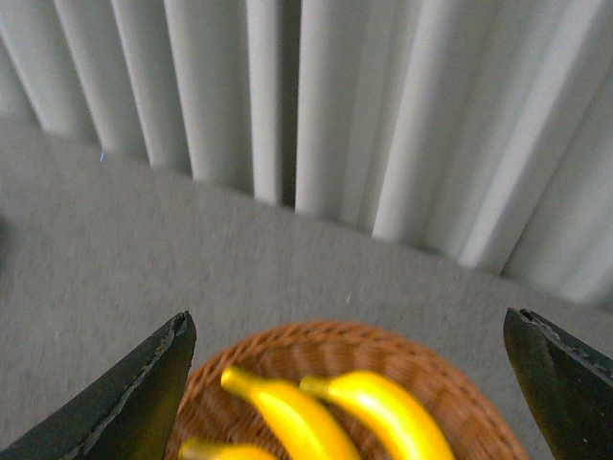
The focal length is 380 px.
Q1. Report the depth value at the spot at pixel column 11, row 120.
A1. 695 millimetres

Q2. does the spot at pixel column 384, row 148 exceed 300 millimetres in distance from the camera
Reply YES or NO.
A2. YES

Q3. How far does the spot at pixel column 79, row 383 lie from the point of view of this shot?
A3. 327 millimetres

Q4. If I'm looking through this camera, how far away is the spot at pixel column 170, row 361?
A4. 86 millimetres

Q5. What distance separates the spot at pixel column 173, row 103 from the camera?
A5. 548 millimetres

